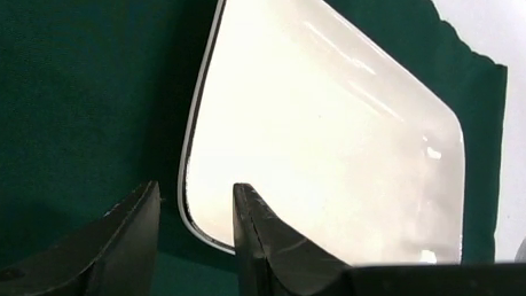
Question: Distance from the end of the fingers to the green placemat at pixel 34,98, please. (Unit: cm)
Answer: About 8.3 cm.

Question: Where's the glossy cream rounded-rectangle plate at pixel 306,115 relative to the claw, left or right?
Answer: Right.

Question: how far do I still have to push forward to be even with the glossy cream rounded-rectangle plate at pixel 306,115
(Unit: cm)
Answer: About 10.1 cm.

